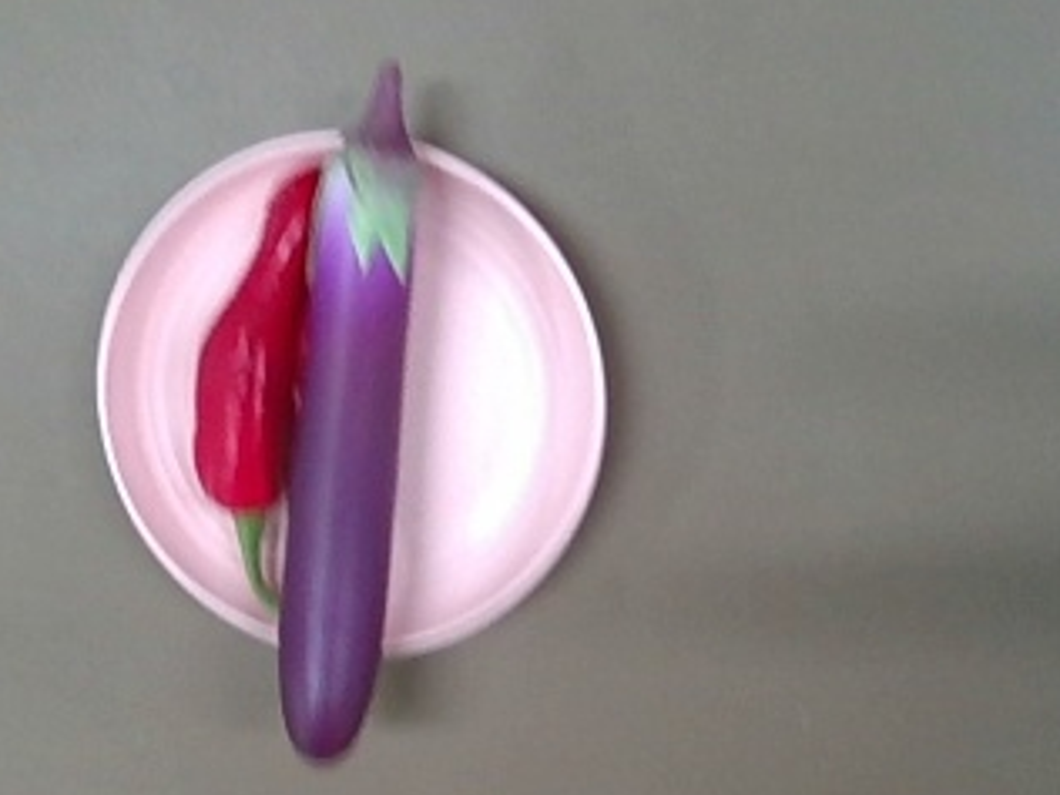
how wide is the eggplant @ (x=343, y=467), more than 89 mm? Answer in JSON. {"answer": false}
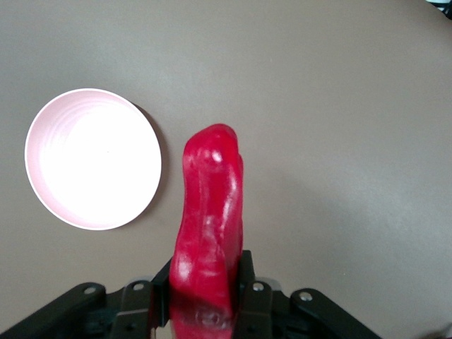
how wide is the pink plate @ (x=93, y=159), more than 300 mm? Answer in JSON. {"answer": false}
